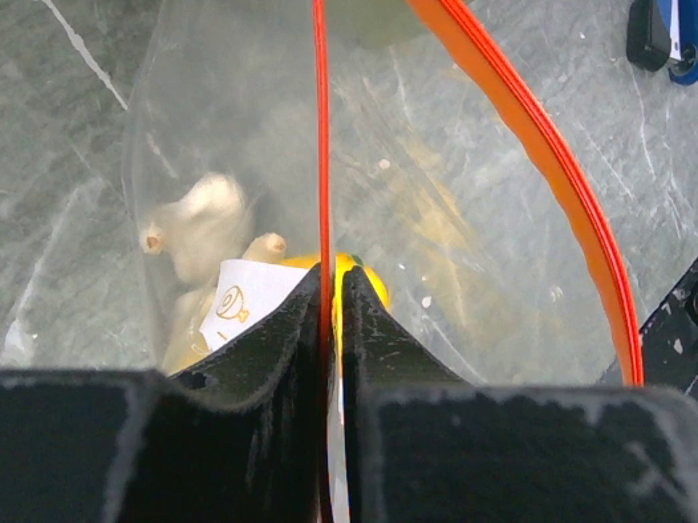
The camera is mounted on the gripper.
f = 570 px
**Question:** Which way, and how far, should the hand shift sideways to be centered on the zip-top bag seen at (224, 112)?
**Answer:** Looks like 7.7 centimeters left.

**Question:** remaining TCP advance to the zip-top bag seen at (224, 112)?
**Answer:** Around 18.0 centimeters to go.

